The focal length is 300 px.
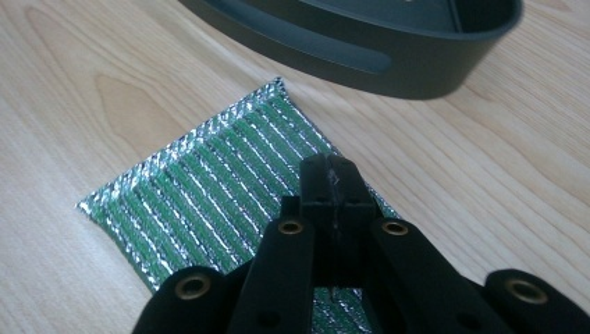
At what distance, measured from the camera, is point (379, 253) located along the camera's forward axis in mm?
68

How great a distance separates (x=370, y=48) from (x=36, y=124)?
151mm

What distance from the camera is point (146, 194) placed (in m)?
0.126

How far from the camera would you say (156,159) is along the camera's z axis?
0.131 m

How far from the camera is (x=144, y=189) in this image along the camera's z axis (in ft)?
0.415

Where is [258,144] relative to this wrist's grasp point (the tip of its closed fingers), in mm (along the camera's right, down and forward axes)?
(-24, -18, 12)

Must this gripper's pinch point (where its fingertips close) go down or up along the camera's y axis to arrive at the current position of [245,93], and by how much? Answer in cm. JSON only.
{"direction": "up", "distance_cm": 4.4}

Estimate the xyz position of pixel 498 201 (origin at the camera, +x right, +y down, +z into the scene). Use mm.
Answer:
(92, 15, 135)

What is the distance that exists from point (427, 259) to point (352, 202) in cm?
2.4

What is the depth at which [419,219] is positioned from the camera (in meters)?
0.130

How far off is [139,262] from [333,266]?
79 millimetres

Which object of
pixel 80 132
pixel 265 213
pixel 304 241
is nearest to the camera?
pixel 304 241

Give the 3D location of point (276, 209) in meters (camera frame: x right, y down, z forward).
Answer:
(-0.006, 0.015, 0.112)

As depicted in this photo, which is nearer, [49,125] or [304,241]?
[304,241]

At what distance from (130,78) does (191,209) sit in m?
0.073

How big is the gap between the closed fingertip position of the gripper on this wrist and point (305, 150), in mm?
20

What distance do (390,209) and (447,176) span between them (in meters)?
0.033

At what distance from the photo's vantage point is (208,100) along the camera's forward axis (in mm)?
144

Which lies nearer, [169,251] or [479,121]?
[169,251]

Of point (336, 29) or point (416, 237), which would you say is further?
point (336, 29)

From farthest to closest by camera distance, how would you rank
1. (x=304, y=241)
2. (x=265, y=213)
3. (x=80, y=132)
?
(x=80, y=132) → (x=265, y=213) → (x=304, y=241)

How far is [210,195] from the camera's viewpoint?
0.128 m

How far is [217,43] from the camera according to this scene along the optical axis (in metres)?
0.156

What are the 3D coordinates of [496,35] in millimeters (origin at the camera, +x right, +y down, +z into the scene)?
(79, -52, 117)

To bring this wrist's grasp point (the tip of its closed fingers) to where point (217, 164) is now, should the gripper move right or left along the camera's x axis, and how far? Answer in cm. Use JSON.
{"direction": "left", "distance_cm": 4.1}

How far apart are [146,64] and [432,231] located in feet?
0.507

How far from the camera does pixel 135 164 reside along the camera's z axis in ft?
0.427
